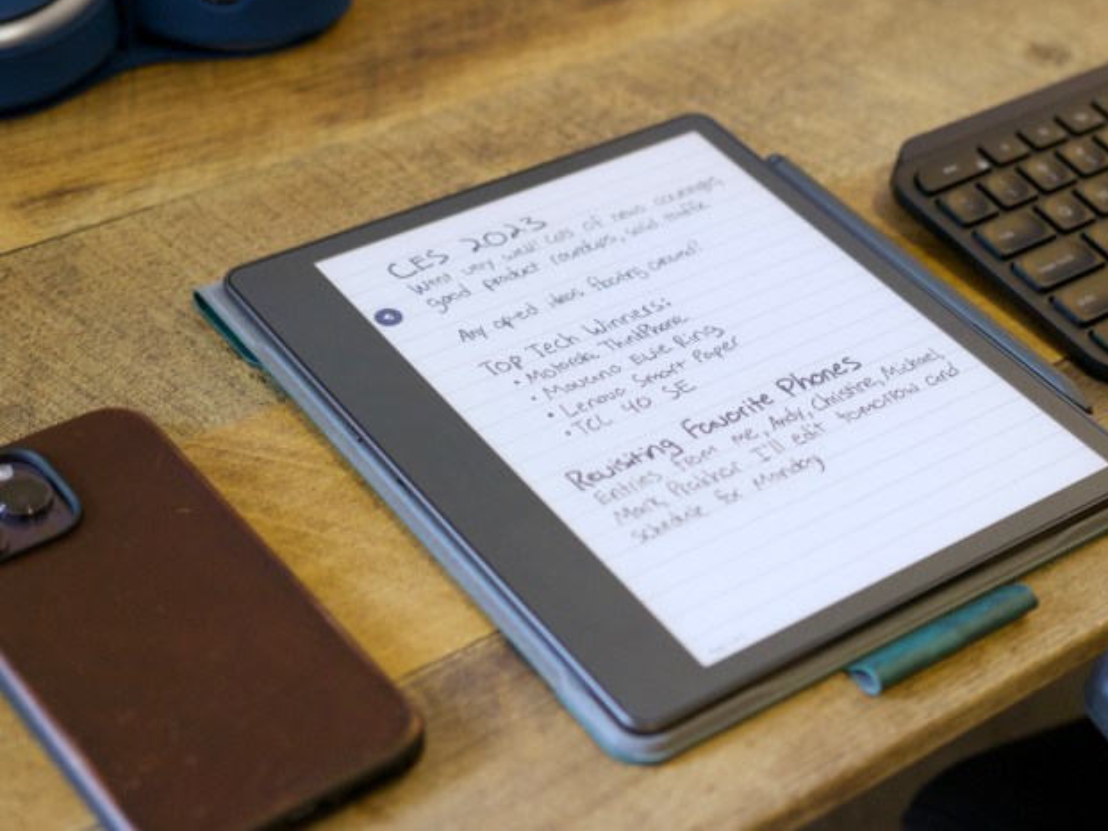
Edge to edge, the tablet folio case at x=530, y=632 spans 17.7 centimeters.
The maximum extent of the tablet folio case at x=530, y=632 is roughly 25.0 centimeters.
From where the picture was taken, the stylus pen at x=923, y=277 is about 79.5 centimeters away.
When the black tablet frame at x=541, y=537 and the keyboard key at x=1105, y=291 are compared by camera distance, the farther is the keyboard key.
